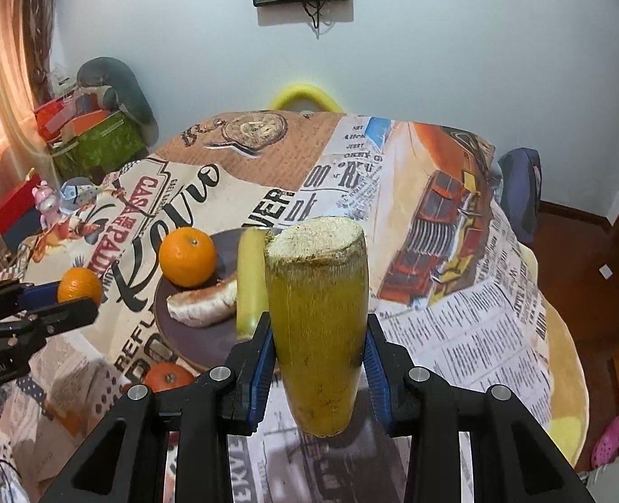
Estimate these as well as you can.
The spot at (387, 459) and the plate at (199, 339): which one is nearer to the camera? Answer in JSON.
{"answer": "spot at (387, 459)"}

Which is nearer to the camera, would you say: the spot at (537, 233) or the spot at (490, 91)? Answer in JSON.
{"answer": "spot at (490, 91)"}

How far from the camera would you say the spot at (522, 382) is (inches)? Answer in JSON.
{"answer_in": 7.2}

